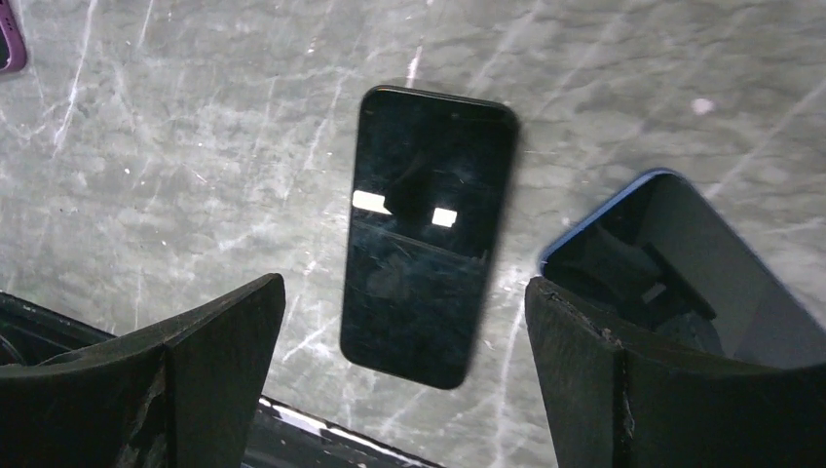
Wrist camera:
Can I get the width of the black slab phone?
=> About 7.1 centimetres.
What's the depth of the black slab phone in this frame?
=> About 20.1 centimetres.
